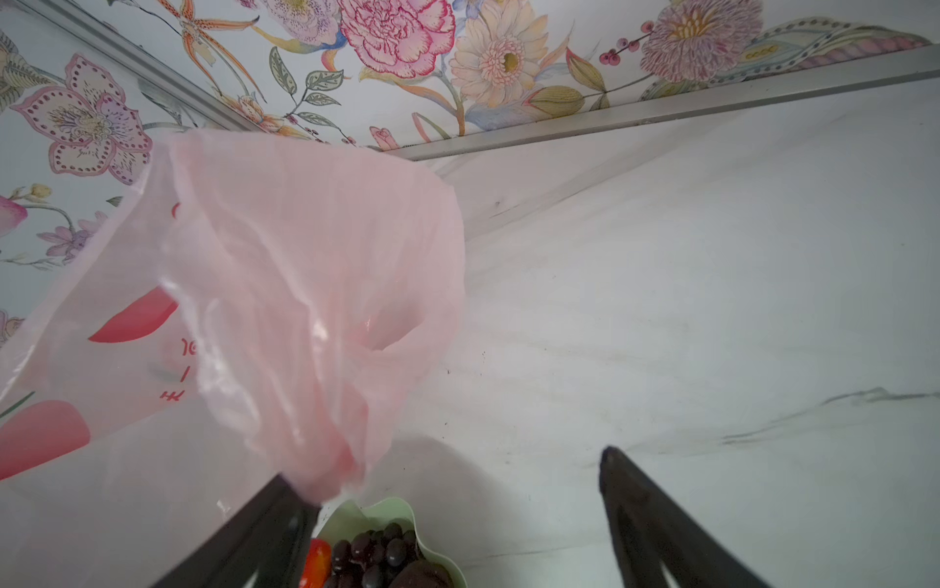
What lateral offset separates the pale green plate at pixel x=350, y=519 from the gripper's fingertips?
10.6 cm left
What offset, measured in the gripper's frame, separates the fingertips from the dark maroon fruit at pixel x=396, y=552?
5.0 cm left, 24.1 cm down and 9.4 cm forward
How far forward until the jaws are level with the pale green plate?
13.6 cm
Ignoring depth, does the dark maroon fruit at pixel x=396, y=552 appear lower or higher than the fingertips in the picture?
lower
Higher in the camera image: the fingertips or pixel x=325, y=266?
pixel x=325, y=266
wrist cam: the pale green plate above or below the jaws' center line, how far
27.0 cm down
